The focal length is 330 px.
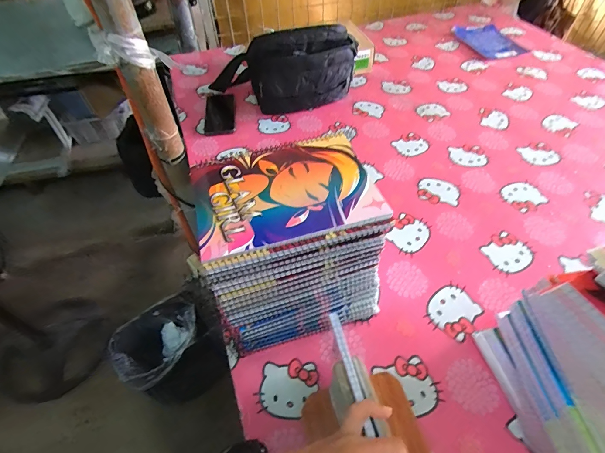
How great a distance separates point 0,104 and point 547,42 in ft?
7.812

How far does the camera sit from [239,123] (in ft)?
2.708

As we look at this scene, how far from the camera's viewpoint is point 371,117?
2.744 ft

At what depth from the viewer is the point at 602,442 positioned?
0.301m

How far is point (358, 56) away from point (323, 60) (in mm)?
218

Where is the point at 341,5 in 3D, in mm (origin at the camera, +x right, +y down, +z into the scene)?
(144, -811, 1213)

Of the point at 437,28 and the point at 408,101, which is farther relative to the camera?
the point at 437,28

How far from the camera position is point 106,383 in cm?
123.5

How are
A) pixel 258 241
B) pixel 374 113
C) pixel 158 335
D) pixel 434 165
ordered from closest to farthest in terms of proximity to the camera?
pixel 258 241, pixel 434 165, pixel 374 113, pixel 158 335

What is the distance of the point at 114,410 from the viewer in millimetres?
1212

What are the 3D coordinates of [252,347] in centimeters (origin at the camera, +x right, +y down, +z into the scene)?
(-7.1, 17.2, 46.8)

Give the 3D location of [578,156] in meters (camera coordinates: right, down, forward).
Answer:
(0.604, -0.154, 0.725)

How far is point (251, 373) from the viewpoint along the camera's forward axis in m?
0.461

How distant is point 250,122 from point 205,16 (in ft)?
2.247

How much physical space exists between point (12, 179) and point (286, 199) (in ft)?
6.818

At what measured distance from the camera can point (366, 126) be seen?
2.674 ft

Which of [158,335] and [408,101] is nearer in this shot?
[408,101]

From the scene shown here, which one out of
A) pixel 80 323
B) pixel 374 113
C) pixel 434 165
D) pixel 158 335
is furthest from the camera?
pixel 80 323

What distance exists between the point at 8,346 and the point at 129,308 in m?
0.428

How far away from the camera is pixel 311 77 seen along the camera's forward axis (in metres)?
0.790

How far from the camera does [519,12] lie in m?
1.331

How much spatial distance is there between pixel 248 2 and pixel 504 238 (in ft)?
3.544

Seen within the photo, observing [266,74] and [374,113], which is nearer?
[266,74]
